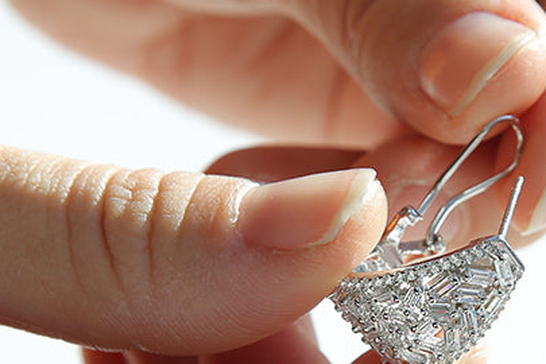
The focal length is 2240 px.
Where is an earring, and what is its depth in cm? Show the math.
Position in the image: (433, 278)
Endpoints: (382, 359), (522, 135)
Size in the image = √((522 - 382)² + (359 - 135)²) = 264 px
Real size ≈ 2.9 cm
Depth = focal length × real size / size in the image = 2240 × 2.9 / 264 = 24.6 cm
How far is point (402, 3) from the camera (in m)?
0.276
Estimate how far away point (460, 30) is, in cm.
26.8
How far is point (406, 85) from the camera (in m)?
0.276
